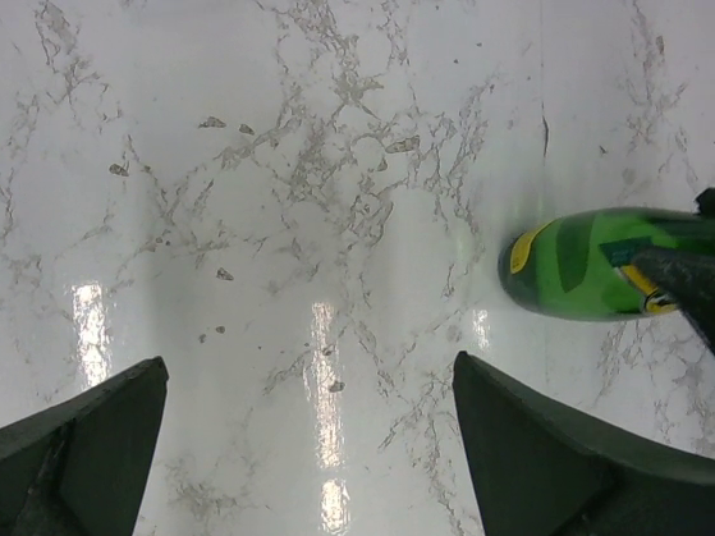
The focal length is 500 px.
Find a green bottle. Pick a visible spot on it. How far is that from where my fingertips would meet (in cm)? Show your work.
Where the fingertips would meet: at (307, 369), depth ~ 14.9 cm
Green bottle: at (568, 269), depth ~ 29.6 cm
Forward = object depth - fingertip depth = 29.6 - 14.9 = 14.7 cm
Right of the fingertips ~ 15.4 cm
Down from the fingertips ~ -4.1 cm
Total distance = sqrt(forward**2 + right**2 + down**2) = sqrt(14.7**2 + 15.4**2 + (-4.1)**2) = 21.7 cm
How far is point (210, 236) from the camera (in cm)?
30.5
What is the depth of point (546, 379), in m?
0.379
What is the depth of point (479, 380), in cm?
12.4
